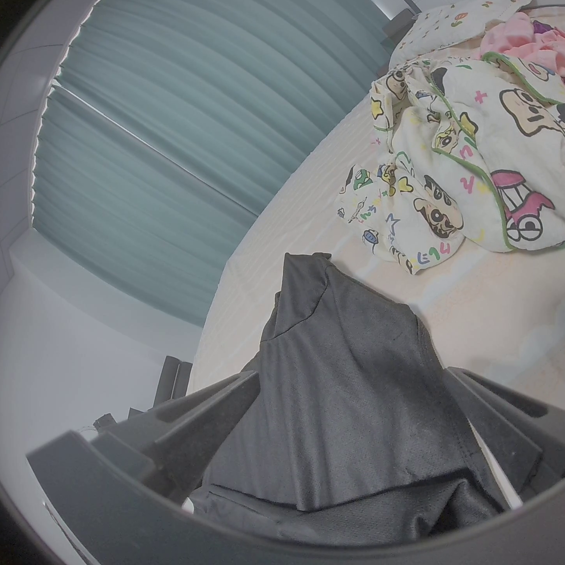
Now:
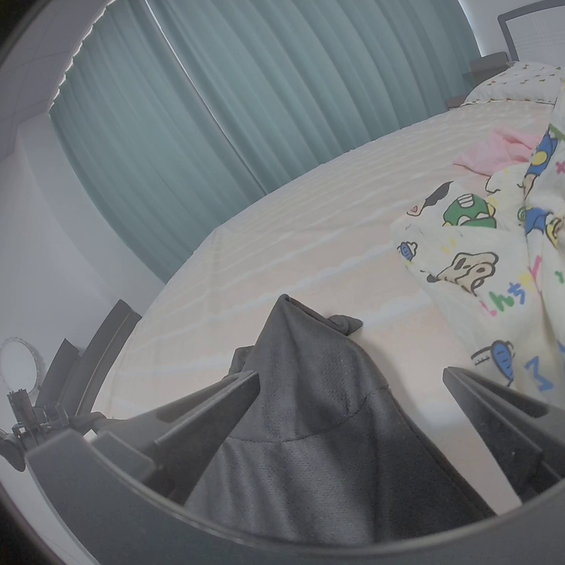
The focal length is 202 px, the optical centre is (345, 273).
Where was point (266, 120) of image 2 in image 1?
[233, 155]
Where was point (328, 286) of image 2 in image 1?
[312, 250]
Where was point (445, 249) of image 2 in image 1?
[353, 204]
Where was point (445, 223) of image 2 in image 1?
[353, 190]
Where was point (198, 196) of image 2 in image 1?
[201, 241]
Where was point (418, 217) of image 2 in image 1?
[344, 193]
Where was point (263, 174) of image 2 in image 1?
[248, 200]
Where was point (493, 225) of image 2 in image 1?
[369, 182]
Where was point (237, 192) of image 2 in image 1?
[233, 224]
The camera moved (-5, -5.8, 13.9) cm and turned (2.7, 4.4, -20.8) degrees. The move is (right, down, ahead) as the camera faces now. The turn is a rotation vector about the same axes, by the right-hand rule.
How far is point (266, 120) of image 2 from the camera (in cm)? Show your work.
In image 1: (233, 155)
Lens distortion: too large to triangulate
Depth: about 99.0 cm
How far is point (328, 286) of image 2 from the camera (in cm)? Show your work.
In image 1: (312, 250)
Lens distortion: small
With the camera's turn undone = (312, 250) rotated by (-2.7, -4.4, 20.8) degrees = (305, 246)
Shift in y = 246 - 286 = -40 px
Pixels from centre = 246 - 273 = -27 px
Depth = (focal length * move down - pixels from centre * move ahead) / shift = (202 * (-5.8) - (-27) * 13.9) / (-40) = (-1171.6 - (-375.3)) / (-40) = -796.3 / (-40) = 19.9 cm
